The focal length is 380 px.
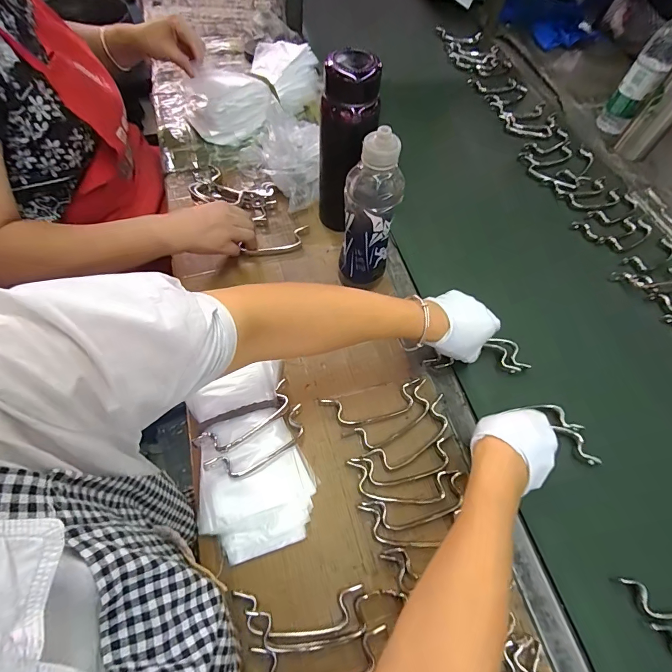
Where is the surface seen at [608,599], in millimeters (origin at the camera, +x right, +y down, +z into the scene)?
(287, 278, 394)

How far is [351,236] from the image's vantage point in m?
0.501

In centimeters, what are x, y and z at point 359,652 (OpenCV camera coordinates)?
(2.2, 29.9, 35.1)

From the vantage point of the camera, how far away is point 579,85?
0.900 m

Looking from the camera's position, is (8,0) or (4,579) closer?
(4,579)

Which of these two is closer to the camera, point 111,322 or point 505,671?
point 111,322

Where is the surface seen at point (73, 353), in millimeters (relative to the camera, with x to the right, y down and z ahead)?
(-160, 11, 232)

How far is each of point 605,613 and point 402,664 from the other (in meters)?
0.280

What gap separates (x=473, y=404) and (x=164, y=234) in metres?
0.463

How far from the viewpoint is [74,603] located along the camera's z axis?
0.643 feet

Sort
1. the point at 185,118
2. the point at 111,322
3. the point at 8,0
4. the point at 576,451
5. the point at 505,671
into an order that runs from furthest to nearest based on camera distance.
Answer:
the point at 185,118
the point at 8,0
the point at 576,451
the point at 505,671
the point at 111,322

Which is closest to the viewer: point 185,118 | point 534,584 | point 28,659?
point 28,659

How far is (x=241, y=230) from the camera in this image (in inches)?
21.65

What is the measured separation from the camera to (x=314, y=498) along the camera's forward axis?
43.1cm

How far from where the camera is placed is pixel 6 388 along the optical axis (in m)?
0.200

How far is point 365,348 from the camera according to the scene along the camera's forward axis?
528 millimetres

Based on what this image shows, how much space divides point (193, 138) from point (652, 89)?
2.890ft

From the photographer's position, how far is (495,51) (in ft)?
3.129

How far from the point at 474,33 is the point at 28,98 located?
40.11 inches

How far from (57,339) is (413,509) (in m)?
0.372

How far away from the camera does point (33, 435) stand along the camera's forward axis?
0.211 metres

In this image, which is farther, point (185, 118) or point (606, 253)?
point (185, 118)

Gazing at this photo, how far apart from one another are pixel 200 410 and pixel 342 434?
17.2 cm
